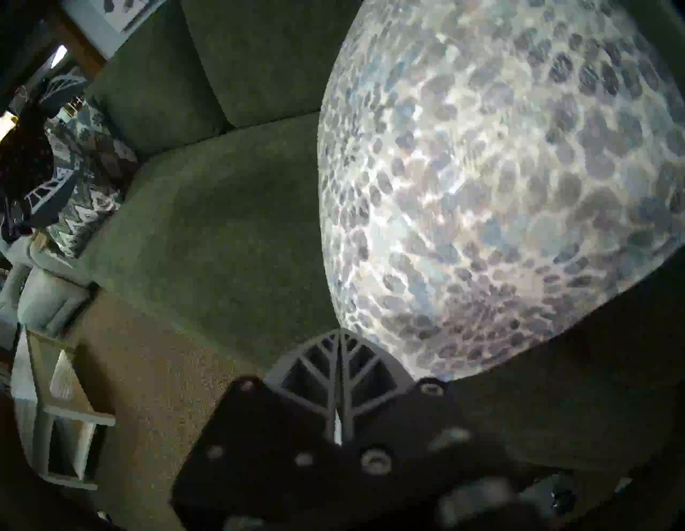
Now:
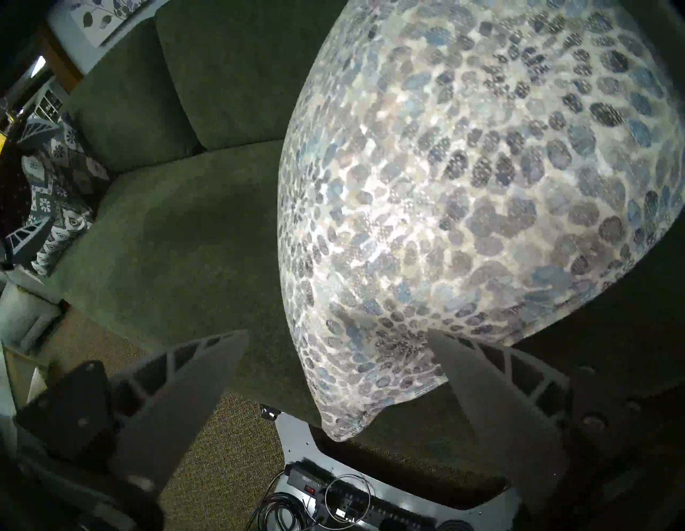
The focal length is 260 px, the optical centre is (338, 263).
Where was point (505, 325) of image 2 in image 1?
[604, 276]
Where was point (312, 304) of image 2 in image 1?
[365, 258]
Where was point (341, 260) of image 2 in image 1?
[410, 196]
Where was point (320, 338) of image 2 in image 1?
[373, 298]
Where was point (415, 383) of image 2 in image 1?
[485, 354]
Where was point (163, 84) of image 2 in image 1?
[190, 62]
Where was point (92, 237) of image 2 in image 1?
[121, 218]
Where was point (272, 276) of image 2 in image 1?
[306, 249]
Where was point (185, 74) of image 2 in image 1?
[212, 51]
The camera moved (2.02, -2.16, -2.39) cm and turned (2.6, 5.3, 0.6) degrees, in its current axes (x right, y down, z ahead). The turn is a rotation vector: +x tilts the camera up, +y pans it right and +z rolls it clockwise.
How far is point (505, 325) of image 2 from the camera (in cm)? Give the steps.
Same point in image 1: (604, 276)
Lens distortion: too large to triangulate
Depth by eye: about 12.3 cm
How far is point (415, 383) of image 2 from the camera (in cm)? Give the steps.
Same point in image 1: (485, 354)
Lens distortion: too large to triangulate
Depth by eye: about 16.7 cm
